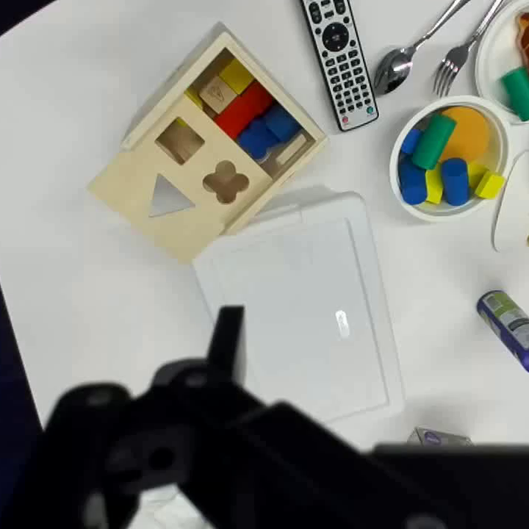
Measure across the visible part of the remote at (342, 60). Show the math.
Physical span ~ 5.1 cm
Endpoints: (320, 67), (363, 54)
Span in pixels = sqrt((363 - 320)**2 + (67 - 54)**2) = 45 px
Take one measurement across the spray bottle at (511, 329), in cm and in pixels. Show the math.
Physical span ~ 5.0 cm
Endpoints: (500, 339), (528, 316)
Span in pixels = sqrt((528 - 500)**2 + (339 - 316)**2) = 36 px
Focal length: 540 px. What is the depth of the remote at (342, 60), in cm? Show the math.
Distance from the camera = focal length * physical span / span in pixels = 540 * 5.1 / 45 = 61.2 cm
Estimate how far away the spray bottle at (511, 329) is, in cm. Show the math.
Distance from the camera = focal length * physical span / span in pixels = 540 * 5.0 / 36 = 75.0 cm
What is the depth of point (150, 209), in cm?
59.7
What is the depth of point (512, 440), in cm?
97.5
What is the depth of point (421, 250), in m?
0.77
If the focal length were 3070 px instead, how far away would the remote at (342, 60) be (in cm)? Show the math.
Distance from the camera = focal length * physical span / span in pixels = 3070 * 5.1 / 45 = 347.9 cm
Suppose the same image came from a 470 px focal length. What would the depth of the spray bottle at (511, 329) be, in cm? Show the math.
Distance from the camera = focal length * physical span / span in pixels = 470 * 5.0 / 36 = 65.3 cm
